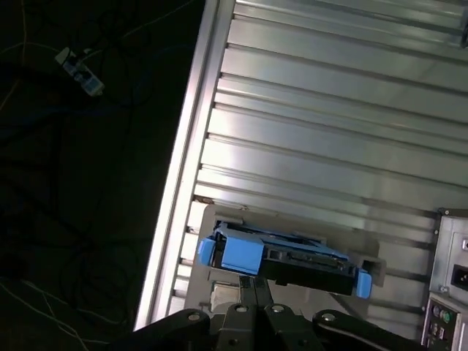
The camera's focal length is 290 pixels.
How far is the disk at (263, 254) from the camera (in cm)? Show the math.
Actual span ≈ 11.7 cm
Edges: (199, 243), (367, 272)
Span in the image = √((367 - 199)² + (272 - 243)²) = 170 px
Depth = focal length × actual span / span in the image = 290 × 11.7 / 170 = 20.0 cm
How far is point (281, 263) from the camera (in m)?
0.201
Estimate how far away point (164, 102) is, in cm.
119.2
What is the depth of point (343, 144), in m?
0.362
